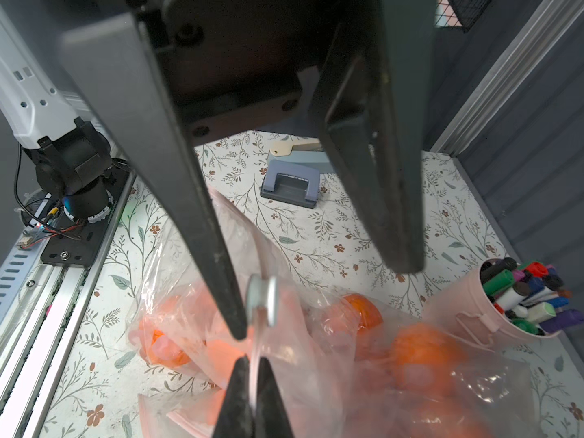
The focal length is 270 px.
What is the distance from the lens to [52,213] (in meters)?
0.379

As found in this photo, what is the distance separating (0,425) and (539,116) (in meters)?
0.920

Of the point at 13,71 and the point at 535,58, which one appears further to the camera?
the point at 535,58

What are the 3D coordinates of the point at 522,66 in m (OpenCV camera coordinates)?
(0.448, -0.279, 0.605)

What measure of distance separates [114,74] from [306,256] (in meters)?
0.418

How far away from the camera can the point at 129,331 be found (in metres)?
0.299

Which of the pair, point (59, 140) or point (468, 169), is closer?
point (59, 140)

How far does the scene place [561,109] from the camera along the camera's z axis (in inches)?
21.70

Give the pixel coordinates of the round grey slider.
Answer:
(261,301)

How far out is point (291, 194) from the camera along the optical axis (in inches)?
20.50

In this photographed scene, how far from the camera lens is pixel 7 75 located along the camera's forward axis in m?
0.235

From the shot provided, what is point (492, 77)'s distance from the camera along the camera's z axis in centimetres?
63.7

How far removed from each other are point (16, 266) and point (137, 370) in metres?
0.229

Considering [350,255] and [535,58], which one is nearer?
[350,255]

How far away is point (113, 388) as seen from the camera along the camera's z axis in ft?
0.959

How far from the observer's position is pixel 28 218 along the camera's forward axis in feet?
1.227

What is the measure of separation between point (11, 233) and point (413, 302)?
24.59 inches

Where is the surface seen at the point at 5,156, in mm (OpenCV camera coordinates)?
(-519, -106, 428)
